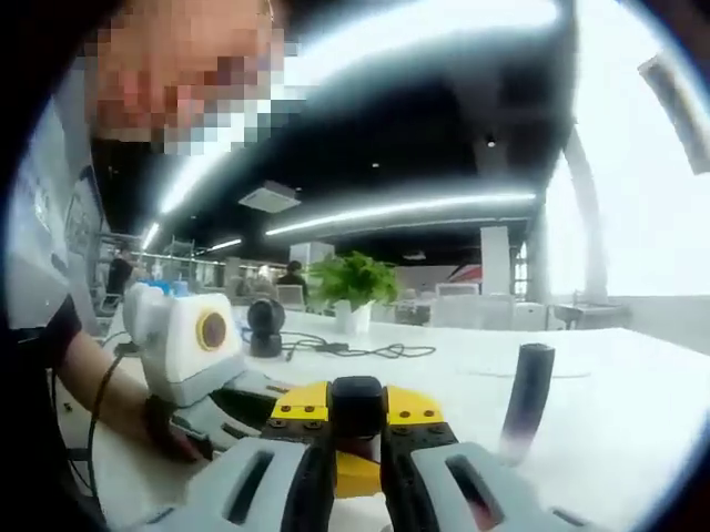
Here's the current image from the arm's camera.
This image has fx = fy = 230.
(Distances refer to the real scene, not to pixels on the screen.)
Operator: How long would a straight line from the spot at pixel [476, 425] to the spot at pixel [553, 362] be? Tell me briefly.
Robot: It's about 139 mm.
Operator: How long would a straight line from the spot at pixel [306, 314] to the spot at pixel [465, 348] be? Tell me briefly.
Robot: It's about 1026 mm.
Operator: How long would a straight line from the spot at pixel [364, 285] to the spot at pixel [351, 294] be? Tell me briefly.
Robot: It's about 60 mm.
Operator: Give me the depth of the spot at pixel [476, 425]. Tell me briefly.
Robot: The camera is 229 mm from the spot at pixel [476, 425].
